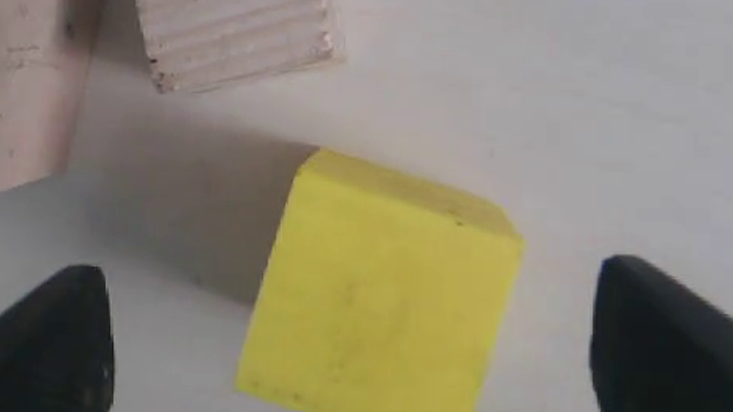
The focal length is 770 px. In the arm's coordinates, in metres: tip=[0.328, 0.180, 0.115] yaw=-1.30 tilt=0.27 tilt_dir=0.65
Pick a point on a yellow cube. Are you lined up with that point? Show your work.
Yellow cube: at (393, 265)
Spot straight below the gripper: (373, 203)
Offset right in the image ≈ 0.005 m
Offset up in the image ≈ -0.015 m
Image right, in the arm's axes = (cos(yaw), sin(yaw)) = (cos(-1.30), sin(-1.30)) = (0.267, -0.964)
Image up, in the arm's axes = (-sin(yaw), cos(yaw)) = (0.964, 0.267)
Move = offset right × image right + offset up × image up = 0.005 × (0.267, -0.964) + (-0.015) × (0.964, 0.267) = (-0.013, -0.009) m
Target = tip + move = (0.328, 0.180) + (-0.013, -0.009) = (0.315, 0.171) m
Length of the move = √((-0.013)² + (-0.009)²) = 0.016 m
Lined up (within 0.02 m)? 0.016 < 0.02, so yes
